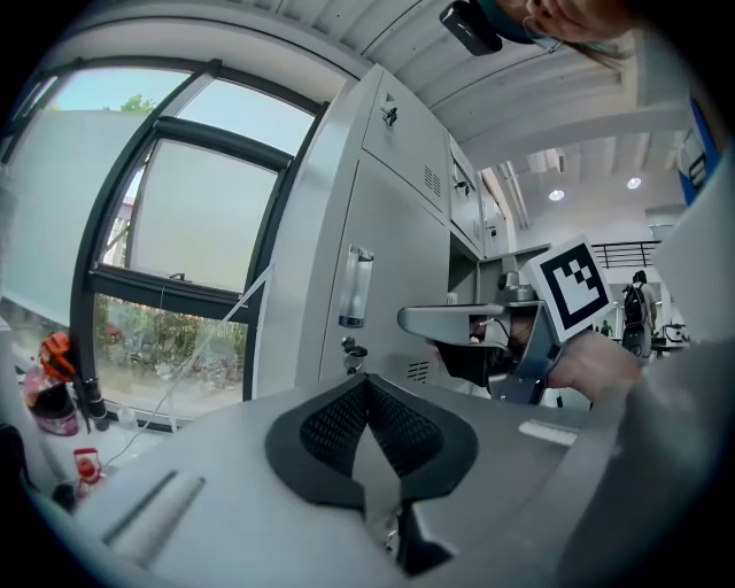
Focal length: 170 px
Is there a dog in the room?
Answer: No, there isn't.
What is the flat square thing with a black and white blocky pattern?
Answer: A printed visual marker.
Am I right that the handle near (355, 287) is closer to the camera than pixel (278, 163), or not? Return a boolean.
Answer: True
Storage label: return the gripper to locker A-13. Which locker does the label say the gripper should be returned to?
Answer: The gripper should be returned to locker A-13.
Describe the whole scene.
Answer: A wide fisheye view shows a bright indoor space with tall grey metal cabinets beside dark-framed windows, with plants visible outside. Black textured gripper jaws are in the foreground, and another device carrying a black and white marker is nearby. Part of a person's face shows at the top, and someone with a backpack stands in the background.
